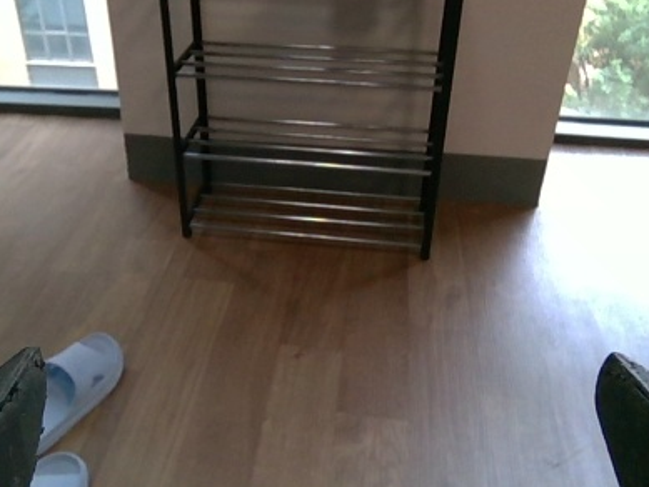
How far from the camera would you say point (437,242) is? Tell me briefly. 48.5 inches.
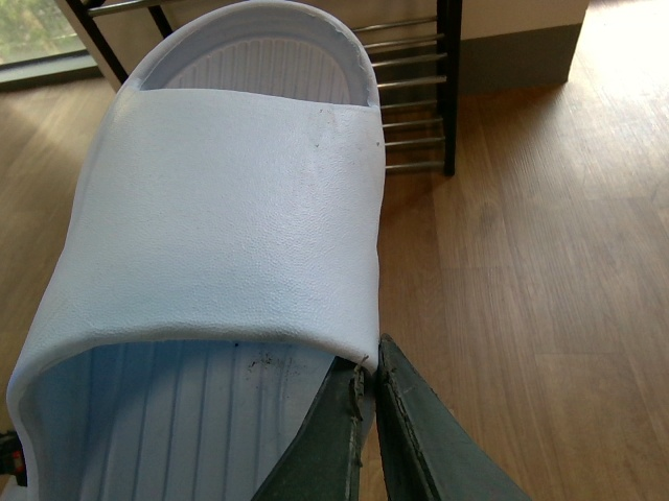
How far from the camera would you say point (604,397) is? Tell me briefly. 19.3 inches.
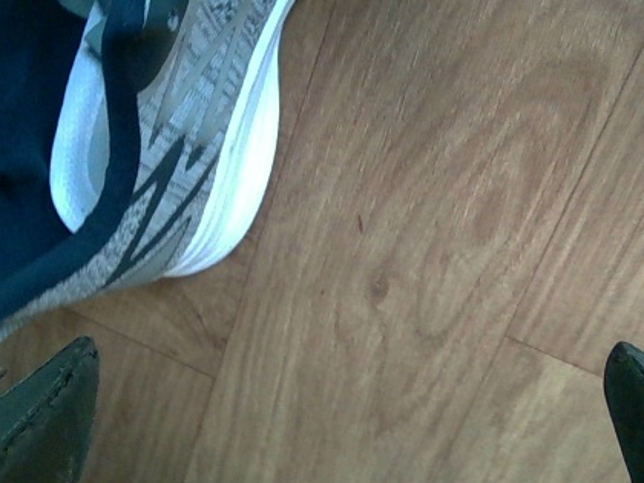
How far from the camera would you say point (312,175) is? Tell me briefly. 9.6 inches.
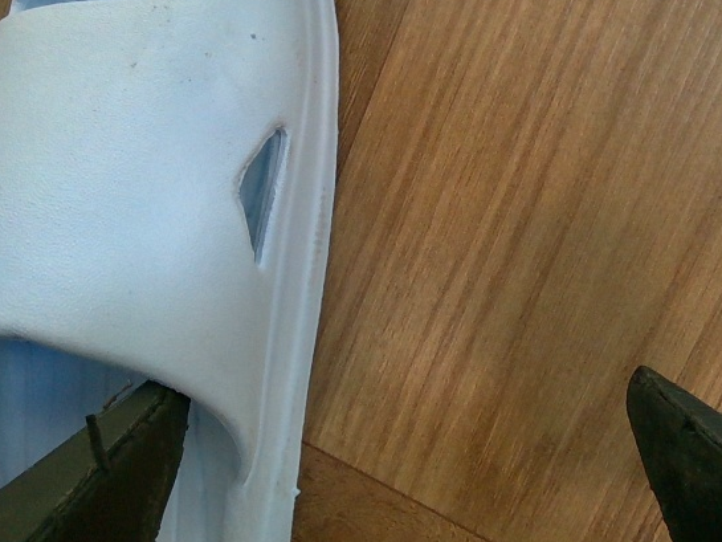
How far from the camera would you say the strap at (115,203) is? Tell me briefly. 3.4 inches.
